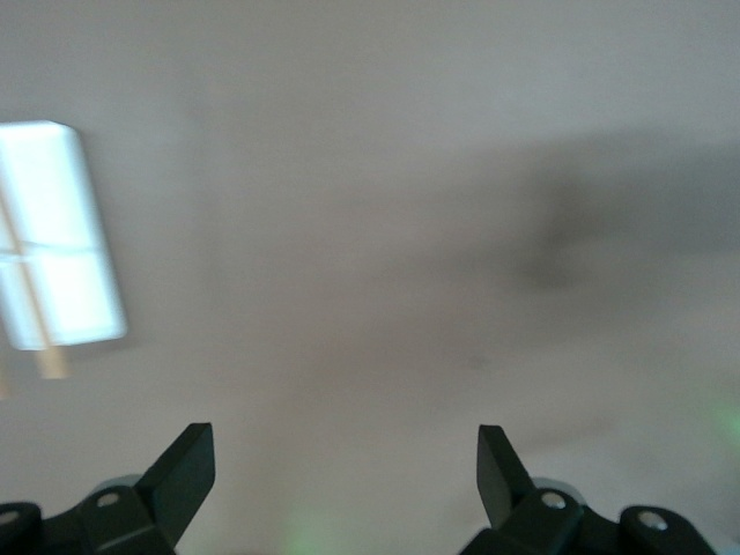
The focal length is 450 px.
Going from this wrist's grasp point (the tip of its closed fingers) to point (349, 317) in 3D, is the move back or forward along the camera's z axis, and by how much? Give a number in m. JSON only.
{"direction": "forward", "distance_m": 0.425}

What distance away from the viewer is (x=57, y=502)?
565 millimetres

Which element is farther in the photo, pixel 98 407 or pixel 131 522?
pixel 98 407

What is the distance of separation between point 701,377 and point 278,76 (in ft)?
2.654

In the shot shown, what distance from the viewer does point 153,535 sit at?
87 millimetres

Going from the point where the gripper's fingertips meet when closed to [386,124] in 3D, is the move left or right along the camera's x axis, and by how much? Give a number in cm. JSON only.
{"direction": "right", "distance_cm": 2.6}

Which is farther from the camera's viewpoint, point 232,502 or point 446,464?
point 446,464

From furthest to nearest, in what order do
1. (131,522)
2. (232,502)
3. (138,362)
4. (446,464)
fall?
(446,464), (232,502), (138,362), (131,522)

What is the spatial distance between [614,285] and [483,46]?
1.276 ft

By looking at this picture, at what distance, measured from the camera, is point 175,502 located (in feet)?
0.410

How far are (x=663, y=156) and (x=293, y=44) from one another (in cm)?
52.6

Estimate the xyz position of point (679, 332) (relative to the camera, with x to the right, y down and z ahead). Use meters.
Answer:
(0.493, 0.081, 0.716)

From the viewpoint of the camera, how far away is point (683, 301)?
70.3cm

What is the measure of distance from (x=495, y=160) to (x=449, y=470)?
0.460 meters

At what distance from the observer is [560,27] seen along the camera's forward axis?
555 millimetres

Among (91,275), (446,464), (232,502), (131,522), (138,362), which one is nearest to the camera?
(131,522)

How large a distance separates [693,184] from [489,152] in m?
0.332

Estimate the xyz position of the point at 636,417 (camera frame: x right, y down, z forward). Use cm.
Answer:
(43.9, 22.6, 74.2)

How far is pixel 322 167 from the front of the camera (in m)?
0.535

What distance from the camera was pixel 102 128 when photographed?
0.476m

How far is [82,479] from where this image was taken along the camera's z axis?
0.565 meters

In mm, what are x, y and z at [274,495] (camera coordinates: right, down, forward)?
(-140, 301, 630)

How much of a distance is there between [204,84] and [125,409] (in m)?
0.401

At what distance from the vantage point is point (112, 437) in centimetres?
56.1

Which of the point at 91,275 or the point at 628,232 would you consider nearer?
the point at 91,275

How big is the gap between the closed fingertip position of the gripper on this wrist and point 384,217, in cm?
42.8

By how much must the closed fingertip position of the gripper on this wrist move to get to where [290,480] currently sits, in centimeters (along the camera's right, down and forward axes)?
(-10.7, 21.7, 46.6)
